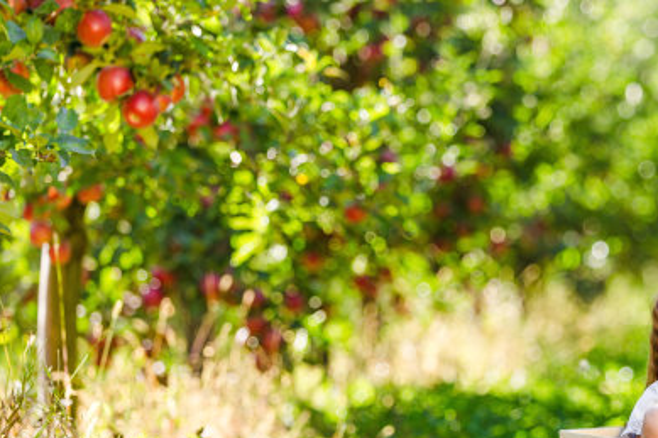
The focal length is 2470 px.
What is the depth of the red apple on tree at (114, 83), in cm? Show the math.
Opposite edges: (95, 84), (133, 84)
Physical span ≈ 13.5 cm
Span in the image = 133 - 95 = 38 px
Distance = focal length · physical span / span in the image = 2470 · 13.5 / 38 = 877.5 cm
